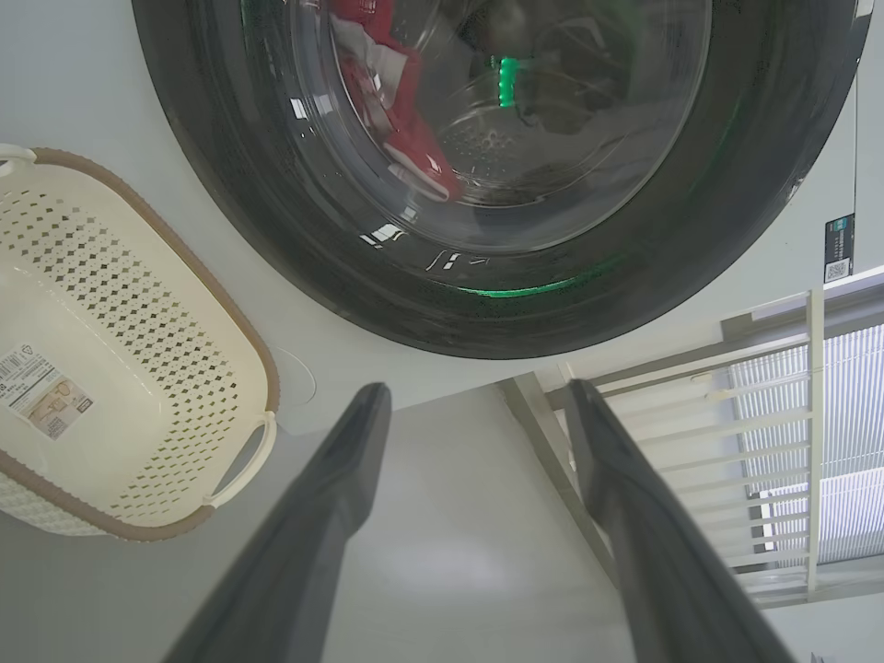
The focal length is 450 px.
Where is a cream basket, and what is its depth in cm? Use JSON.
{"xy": [85, 389], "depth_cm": 43.0}
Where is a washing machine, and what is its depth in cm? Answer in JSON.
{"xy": [482, 187], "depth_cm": 45.9}
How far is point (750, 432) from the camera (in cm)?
182.5
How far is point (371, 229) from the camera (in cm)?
39.3
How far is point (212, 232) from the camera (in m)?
0.44
